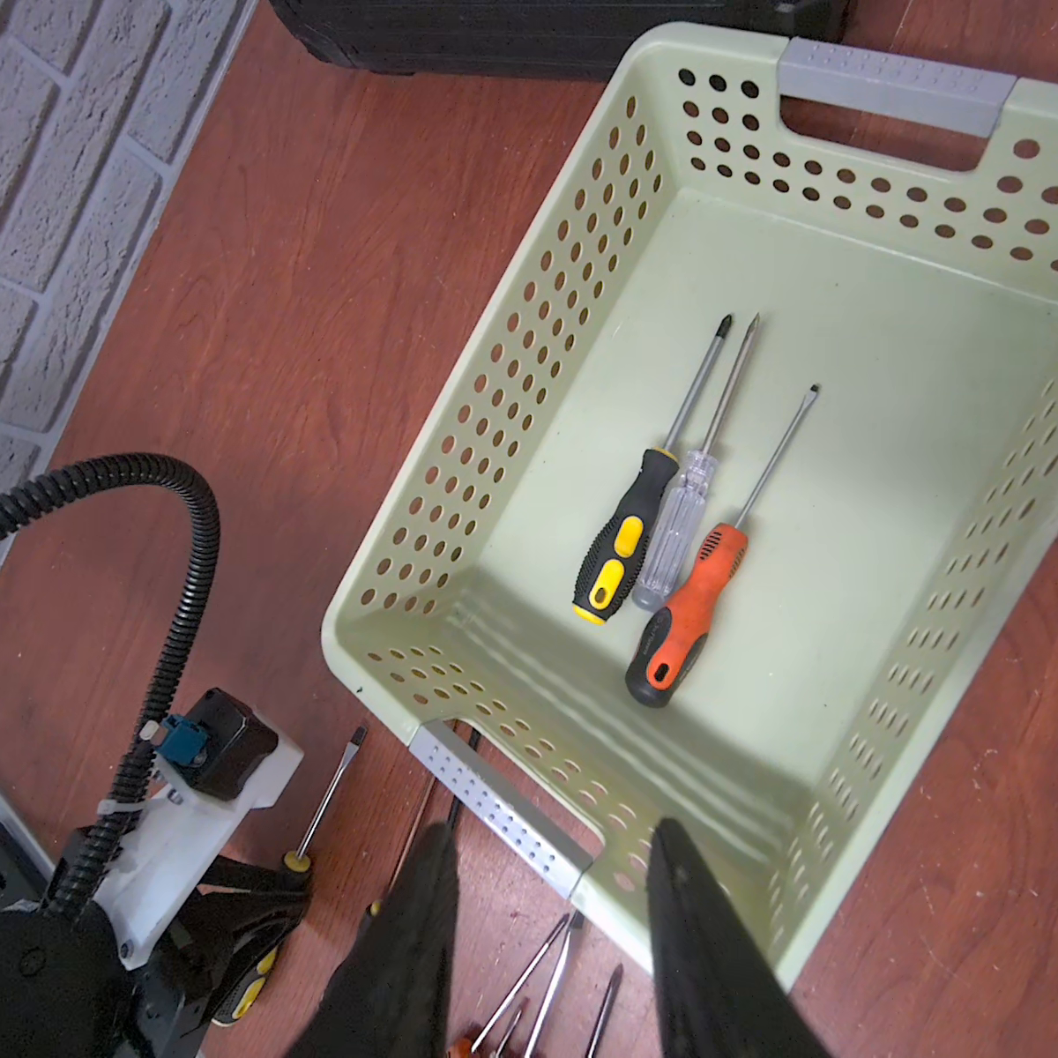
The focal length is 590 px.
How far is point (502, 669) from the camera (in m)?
0.313
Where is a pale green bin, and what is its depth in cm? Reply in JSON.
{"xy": [970, 299], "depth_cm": 26.5}
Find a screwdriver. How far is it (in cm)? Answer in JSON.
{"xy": [612, 563], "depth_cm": 27.9}
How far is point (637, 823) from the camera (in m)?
0.253
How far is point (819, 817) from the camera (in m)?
0.223
